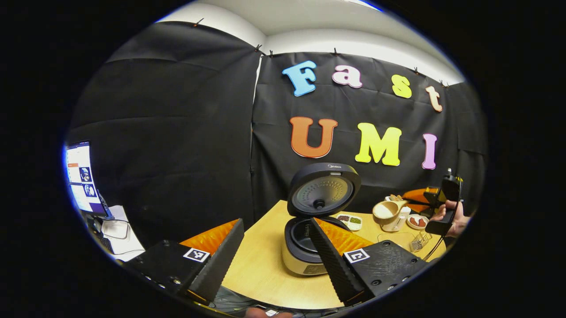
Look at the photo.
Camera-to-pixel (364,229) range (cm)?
54.6 centimeters
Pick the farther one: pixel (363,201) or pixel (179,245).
Pixel (363,201)
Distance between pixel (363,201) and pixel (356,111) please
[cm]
69.7 centimeters
